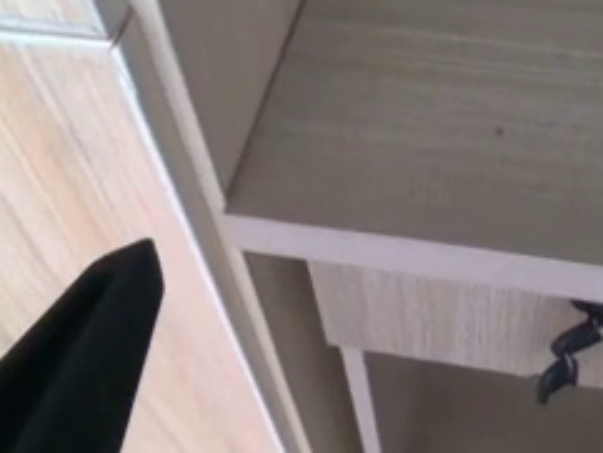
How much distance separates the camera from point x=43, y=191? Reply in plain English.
The z-distance from the camera to point x=43, y=191 is 15in.
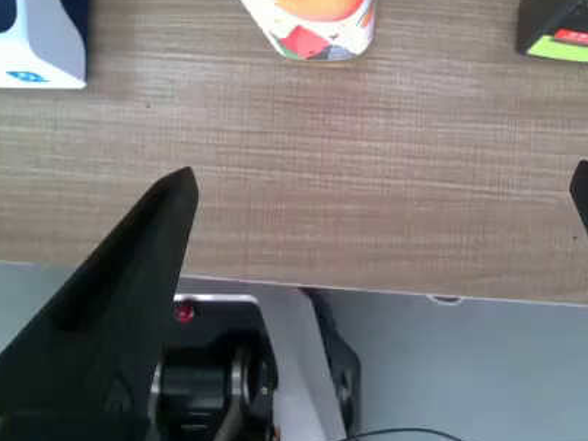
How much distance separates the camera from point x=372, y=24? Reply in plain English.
The z-distance from the camera to point x=372, y=24 is 10in.
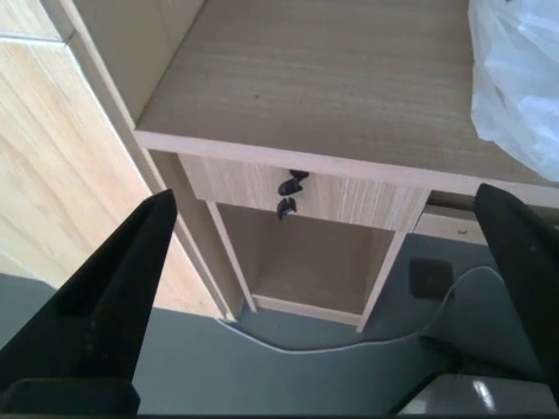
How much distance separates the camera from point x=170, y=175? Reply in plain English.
The z-distance from the camera to point x=170, y=175 is 19in.
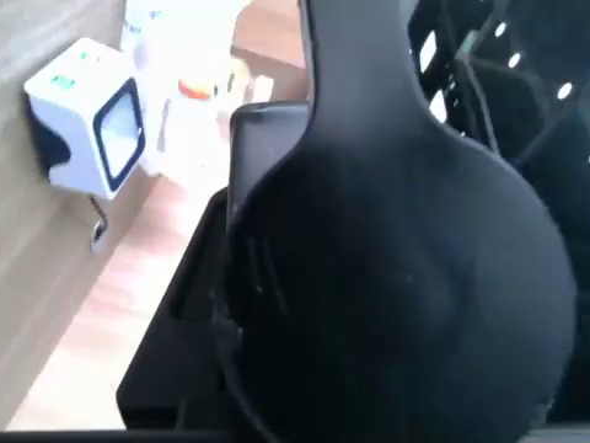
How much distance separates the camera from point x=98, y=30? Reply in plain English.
The z-distance from the camera to point x=98, y=30 is 16in.
